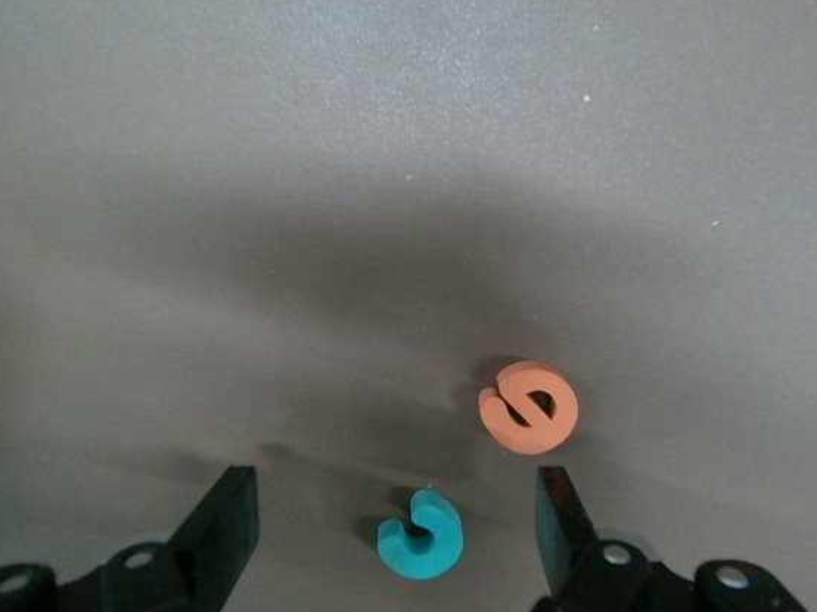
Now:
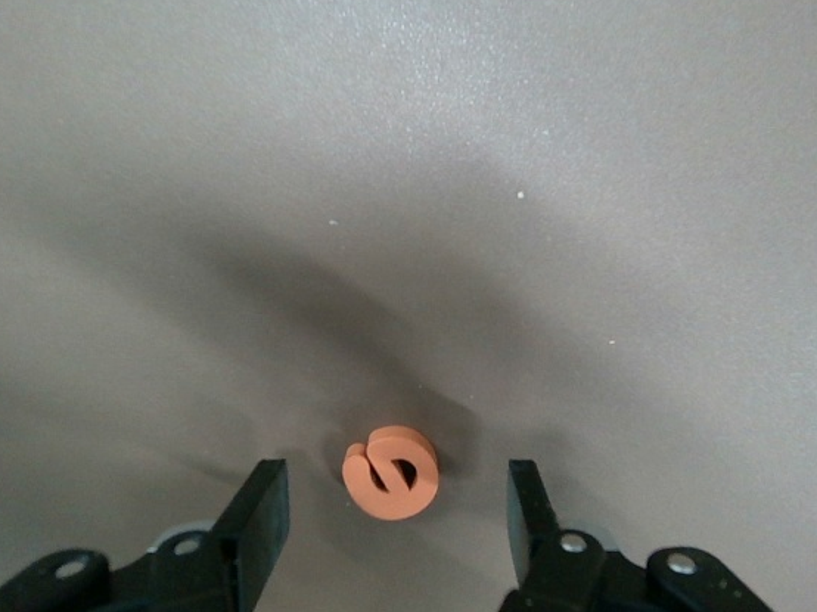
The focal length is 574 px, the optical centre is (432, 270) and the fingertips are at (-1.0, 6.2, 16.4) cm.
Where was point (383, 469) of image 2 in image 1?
[520, 405]
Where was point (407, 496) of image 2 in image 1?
[550, 425]
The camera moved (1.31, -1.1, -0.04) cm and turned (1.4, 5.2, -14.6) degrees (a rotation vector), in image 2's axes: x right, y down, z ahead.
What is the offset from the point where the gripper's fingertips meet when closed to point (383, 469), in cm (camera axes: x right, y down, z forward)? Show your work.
Same point in image 1: (520, 405)
Lens distortion: small
With the camera's turn undone = (520, 405) rotated by (-1.4, -5.2, 14.6) degrees = (430, 430)
Parallax in x = 430 - 383 = 47 px
Pixels from centre = 430 - 432 = -2 px
Depth = (focal length * move right - pixels from centre * move ahead) / parallax = (574 * 1.31 - (-2) * (-0.04)) / 47 = (751.94 - 0.08) / 47 = 751.86 / 47 = 16.0 cm
Right of the camera = (x - centre x) * depth / focal length = (383 - 432) * 16.0 / 574 = -1.4 cm
Down from the camera = (y - centre y) * depth / focal length = (469 - 270) * 16.0 / 574 = 5.5 cm
Offset = (right, down, depth) - fingertips = (-1.4, 5.5, 16.0) - (-1.0, 6.2, 16.4) = (-0.4, -0.7, -0.4) cm
Would the fingertips close on that exact spot? yes
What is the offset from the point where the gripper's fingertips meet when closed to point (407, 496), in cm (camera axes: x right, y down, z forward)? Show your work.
Same point in image 1: (550, 425)
Lens distortion: small
With the camera's turn undone = (550, 425) rotated by (-1.4, -5.2, 14.6) degrees = (454, 456)
Parallax in x = 454 - 407 = 47 px
Pixels from centre = 454 - 432 = 22 px
Depth = (focal length * move right - pixels from centre * move ahead) / parallax = (574 * 1.31 - 22 * (-0.04)) / 47 = (751.94 - (-0.88)) / 47 = 752.82 / 47 = 16.0 cm
Right of the camera = (x - centre x) * depth / focal length = (407 - 432) * 16.0 / 574 = -0.7 cm
Down from the camera = (y - centre y) * depth / focal length = (496 - 270) * 16.0 / 574 = 6.3 cm
Offset = (right, down, depth) - fingertips = (-0.7, 6.3, 16.0) - (-1.0, 6.2, 16.4) = (0.3, 0.1, -0.4) cm
Would the fingertips close on that exact spot? yes
